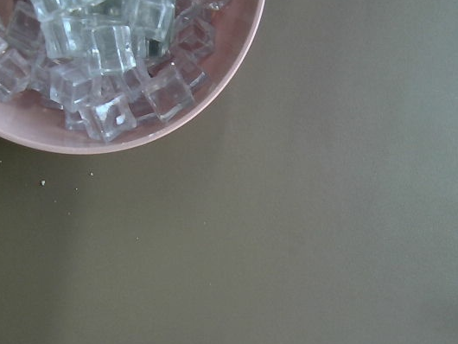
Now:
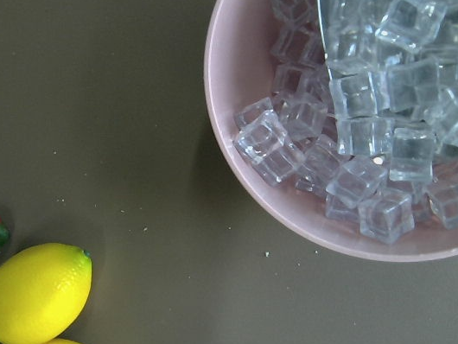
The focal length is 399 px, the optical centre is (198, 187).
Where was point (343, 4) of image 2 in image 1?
out of view
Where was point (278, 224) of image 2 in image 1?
[50, 151]
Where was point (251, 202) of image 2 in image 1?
hidden
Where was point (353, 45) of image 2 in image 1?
out of view
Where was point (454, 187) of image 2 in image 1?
[166, 81]
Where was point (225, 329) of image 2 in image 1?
[12, 265]
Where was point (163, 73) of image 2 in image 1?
out of view
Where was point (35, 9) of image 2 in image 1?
out of view
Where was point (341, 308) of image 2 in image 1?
[124, 225]
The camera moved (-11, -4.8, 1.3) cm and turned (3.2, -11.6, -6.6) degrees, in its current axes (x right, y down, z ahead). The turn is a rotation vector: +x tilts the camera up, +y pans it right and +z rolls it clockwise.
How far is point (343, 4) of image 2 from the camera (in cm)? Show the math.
In image 1: out of view, so can't triangulate
Depth ≈ 21.4 cm
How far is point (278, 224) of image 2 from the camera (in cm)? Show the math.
In image 1: (50, 151)
Lens distortion: small
With the camera's turn undone = (50, 151) rotated by (-3.2, 11.6, 6.6) degrees = (140, 163)
Parallax in x = 140 - 278 = -138 px
Pixels from centre = 140 - 198 = -58 px
Depth = (focal length · move right - pixels from centre · move ahead) / parallax = (399 · (-11) - (-58) · 1.3) / (-138) = (-4389 - (-75.4)) / (-138) = -4313.6 / (-138) = 31.3 cm
